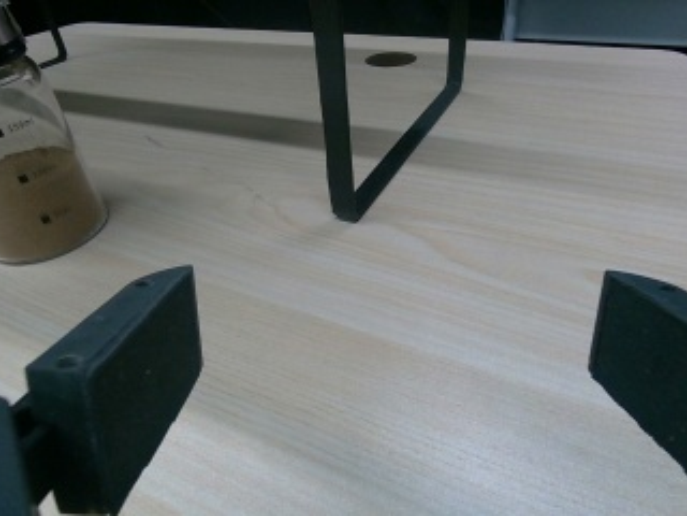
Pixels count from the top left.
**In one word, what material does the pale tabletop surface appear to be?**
Wood

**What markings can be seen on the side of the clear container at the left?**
It has small dark squares with faint volume labels beside them.

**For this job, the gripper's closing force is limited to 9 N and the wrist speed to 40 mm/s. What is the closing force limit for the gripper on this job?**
9 N

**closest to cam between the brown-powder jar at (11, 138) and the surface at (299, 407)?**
surface at (299, 407)

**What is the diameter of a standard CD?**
12 centimetres

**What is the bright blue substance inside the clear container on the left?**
It's brown, not blue.

